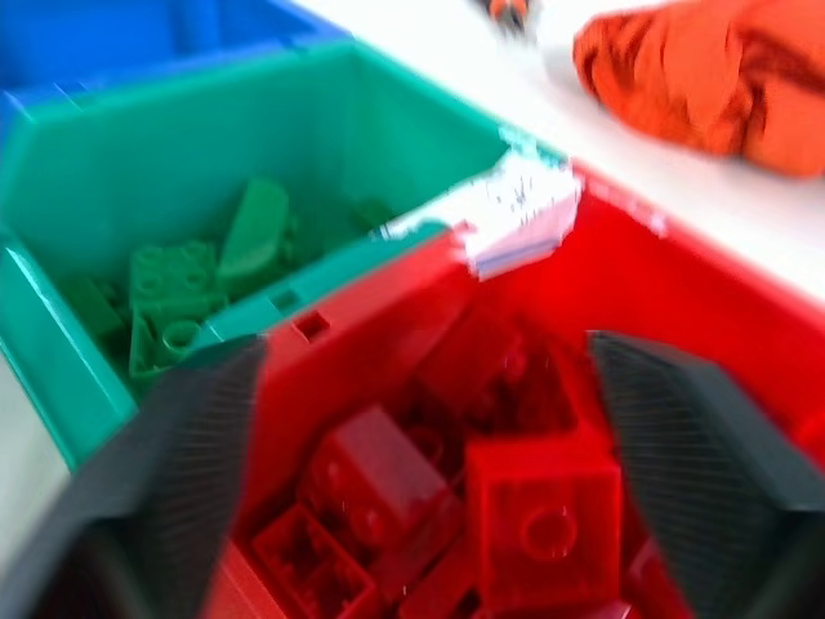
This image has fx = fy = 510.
If the hand sits mid-frame, which side of it, right or left, has more room to spare because of the red block located at [545, 493]?
Left

Consider two statements: the small green block located at [259, 248] is to the right of the red block located at [545, 493], and the small green block located at [259, 248] is to the left of the red block located at [545, 493]. Which statement fails, the first claim or the second claim?
The first claim

With only the camera's flash lighting them and equally reflective surfaces, which should I tell someone will look dimmer, the small green block located at [259, 248] or the red block located at [545, 493]?
The small green block

If the two objects were actually the same size, which would look bigger in the image, the red block located at [545, 493] or the small green block located at [259, 248]?
The red block

Discarding the one that sits higher in the picture, which of the red block located at [545, 493] or the small green block located at [259, 248] is kept?
The red block

Discarding the one that sits lower in the picture, which of the small green block located at [259, 248] or the red block located at [545, 493] is kept?
The small green block

